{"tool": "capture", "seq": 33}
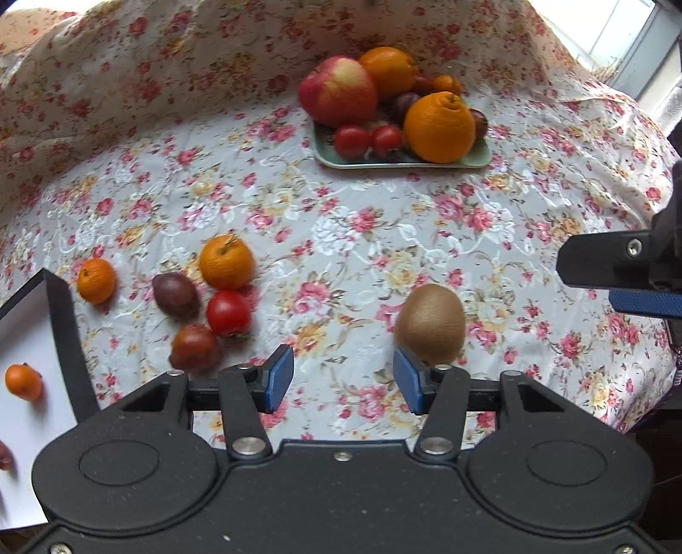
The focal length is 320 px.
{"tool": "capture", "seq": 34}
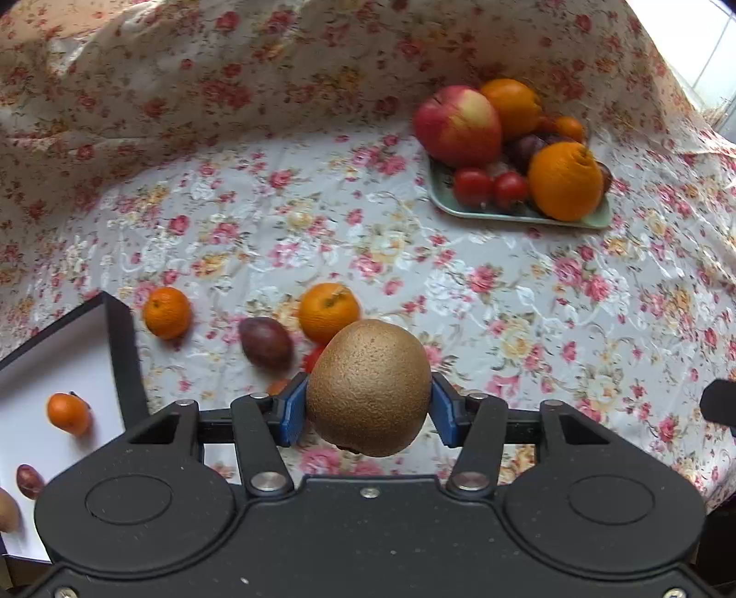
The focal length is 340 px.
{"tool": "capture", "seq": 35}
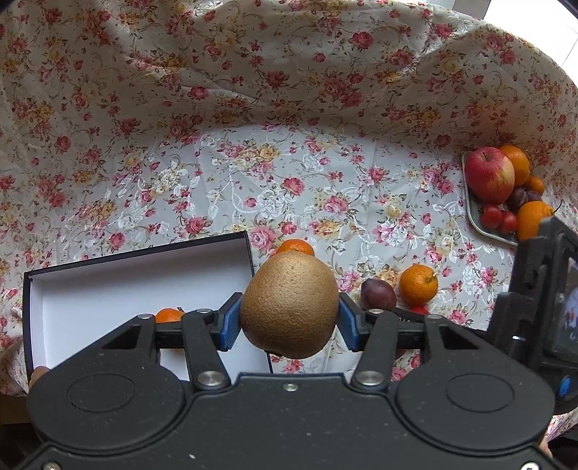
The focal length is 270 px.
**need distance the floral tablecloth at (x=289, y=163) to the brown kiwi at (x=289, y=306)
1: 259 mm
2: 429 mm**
1

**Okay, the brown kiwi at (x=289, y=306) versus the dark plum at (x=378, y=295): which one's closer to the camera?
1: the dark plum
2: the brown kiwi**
2

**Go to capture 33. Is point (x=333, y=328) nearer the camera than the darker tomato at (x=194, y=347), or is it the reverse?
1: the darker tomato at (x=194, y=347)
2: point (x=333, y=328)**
1

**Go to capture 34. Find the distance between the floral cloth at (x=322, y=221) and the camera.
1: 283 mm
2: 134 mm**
1

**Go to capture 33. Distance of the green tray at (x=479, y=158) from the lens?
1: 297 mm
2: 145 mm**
1

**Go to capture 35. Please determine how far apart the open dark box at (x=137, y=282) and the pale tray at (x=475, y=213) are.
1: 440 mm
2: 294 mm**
1

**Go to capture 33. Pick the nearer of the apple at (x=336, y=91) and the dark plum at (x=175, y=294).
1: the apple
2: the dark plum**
2

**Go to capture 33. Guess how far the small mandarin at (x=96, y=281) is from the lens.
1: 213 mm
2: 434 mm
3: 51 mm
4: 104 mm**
1

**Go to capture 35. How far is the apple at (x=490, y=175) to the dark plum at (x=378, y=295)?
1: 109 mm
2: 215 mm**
2

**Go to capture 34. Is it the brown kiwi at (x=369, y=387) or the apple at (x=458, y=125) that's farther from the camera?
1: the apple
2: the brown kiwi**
1

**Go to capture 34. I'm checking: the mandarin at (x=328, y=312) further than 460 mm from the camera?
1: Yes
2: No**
2

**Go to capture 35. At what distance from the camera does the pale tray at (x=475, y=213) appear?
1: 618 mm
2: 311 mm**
2

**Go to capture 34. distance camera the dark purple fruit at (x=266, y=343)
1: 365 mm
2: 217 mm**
2

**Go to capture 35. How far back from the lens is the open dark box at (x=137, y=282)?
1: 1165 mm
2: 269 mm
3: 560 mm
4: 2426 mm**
2

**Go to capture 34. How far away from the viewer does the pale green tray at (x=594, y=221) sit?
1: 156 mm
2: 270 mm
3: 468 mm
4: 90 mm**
2

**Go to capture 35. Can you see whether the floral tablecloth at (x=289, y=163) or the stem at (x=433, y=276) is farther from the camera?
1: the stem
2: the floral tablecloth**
2

